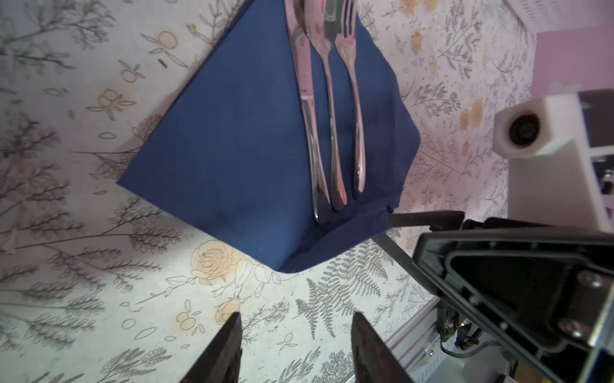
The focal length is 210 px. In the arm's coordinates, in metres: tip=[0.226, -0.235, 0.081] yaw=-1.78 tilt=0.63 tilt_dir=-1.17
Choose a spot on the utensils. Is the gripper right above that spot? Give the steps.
Utensils: pixel (332, 117)
Going straight down, the gripper lands at: (243, 264)
Offset right in the picture ≈ 0.073 m
Offset up in the picture ≈ 0.104 m
Picture right, in the arm's axes = (cos(yaw), sin(yaw)) = (cos(-1.78), sin(-1.78)) = (-0.208, -0.978)
Picture up, in the arm's axes = (-sin(yaw), cos(yaw)) = (0.978, -0.208)
Move = offset right · picture right + offset up · picture up = 0.073 · (-0.208, -0.978) + 0.104 · (0.978, -0.208) = (0.087, -0.093) m
Target = tip + move = (0.226, -0.235) + (0.087, -0.093) = (0.313, -0.328) m
Distance to move = √(0.087² + (-0.093)²) = 0.127 m
Lined up (within 0.02 m)? 0.127 ≥ 0.02, so no
